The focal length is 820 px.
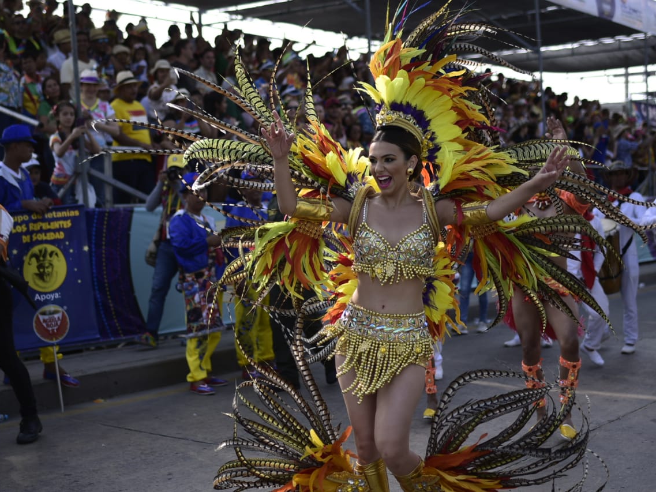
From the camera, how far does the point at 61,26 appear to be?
1068 cm

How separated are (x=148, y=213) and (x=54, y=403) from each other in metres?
2.59

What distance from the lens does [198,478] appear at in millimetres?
5093

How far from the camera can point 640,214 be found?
9621 millimetres

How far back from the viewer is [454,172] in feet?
13.5

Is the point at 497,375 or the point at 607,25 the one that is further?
the point at 607,25

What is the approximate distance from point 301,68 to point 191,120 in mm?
3231

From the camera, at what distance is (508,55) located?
1772cm

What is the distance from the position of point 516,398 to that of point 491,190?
1060mm

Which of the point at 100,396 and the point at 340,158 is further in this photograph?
the point at 100,396

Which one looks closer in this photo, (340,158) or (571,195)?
(340,158)

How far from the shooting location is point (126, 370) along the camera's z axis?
7.80 metres

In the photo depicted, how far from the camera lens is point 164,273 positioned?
8.44m

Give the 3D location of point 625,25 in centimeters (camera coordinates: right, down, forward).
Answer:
(540, -401, 1488)

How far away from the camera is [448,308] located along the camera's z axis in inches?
173

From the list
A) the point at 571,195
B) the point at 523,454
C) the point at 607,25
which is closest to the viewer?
the point at 523,454

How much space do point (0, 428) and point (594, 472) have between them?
4502 mm

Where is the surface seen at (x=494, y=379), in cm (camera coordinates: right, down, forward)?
(158, 127, 778)

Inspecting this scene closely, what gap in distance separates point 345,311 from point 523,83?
14843 mm

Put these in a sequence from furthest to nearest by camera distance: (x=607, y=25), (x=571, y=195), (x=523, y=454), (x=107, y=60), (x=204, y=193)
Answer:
(x=607, y=25) → (x=107, y=60) → (x=571, y=195) → (x=204, y=193) → (x=523, y=454)

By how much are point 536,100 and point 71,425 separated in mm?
14470

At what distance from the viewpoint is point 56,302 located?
7378mm

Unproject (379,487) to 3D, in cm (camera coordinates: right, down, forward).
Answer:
(24, 113, 384)
